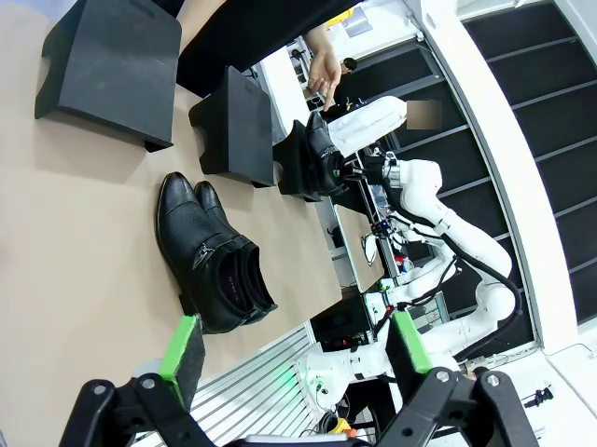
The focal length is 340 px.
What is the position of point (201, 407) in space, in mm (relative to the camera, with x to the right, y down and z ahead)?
(-202, 372, 616)

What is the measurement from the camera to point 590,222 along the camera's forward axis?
3.15m

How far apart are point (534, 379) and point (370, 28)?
4.90m

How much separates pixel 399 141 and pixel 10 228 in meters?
4.61

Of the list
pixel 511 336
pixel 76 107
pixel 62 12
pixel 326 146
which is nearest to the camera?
pixel 76 107

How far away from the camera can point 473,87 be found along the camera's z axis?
11.945 ft

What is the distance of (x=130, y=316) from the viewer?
0.40 m

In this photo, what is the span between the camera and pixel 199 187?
1.963ft

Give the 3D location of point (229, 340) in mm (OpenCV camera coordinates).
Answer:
(-123, 199, 572)

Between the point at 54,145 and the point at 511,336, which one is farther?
the point at 511,336

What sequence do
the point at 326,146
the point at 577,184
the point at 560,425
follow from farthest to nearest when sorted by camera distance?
the point at 577,184
the point at 560,425
the point at 326,146

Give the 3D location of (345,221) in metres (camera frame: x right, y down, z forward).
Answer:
(0.332, -0.052, 2.349)

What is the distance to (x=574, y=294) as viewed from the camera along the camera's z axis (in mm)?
3262

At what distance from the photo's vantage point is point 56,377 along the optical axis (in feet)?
0.88

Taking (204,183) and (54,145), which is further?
(204,183)

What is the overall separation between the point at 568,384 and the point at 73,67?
13.530 feet

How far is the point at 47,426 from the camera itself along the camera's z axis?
0.757ft

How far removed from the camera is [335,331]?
6.992 ft

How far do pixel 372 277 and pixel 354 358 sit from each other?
5.180ft

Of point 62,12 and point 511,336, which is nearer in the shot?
point 62,12

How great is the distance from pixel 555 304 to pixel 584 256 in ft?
2.41

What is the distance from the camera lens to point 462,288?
3.91m

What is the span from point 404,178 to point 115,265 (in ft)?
2.68
